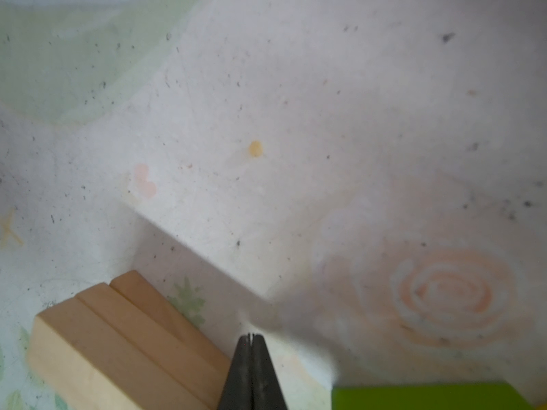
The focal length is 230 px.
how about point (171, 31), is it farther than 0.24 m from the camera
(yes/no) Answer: no
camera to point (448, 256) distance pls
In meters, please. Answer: roughly 0.086 m
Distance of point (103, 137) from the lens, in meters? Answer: roughly 0.112 m
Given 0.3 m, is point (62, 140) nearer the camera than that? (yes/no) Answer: yes
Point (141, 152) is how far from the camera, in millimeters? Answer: roughly 108 mm
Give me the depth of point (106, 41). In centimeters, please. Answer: roughly 10.7 cm
